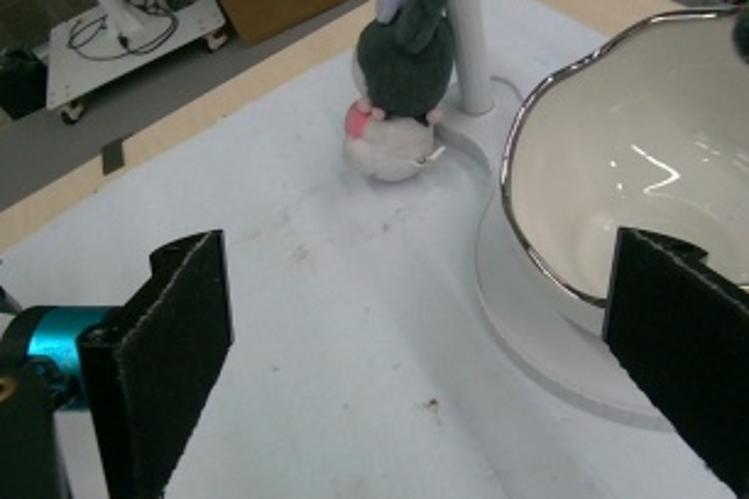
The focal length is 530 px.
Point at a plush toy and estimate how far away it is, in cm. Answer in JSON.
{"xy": [407, 47], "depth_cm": 27.0}
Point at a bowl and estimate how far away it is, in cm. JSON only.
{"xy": [676, 140], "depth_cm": 23.4}
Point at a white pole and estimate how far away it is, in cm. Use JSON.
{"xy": [471, 37], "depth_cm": 30.5}
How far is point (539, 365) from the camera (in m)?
0.234
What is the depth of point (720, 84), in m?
0.208
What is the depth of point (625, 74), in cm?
23.0
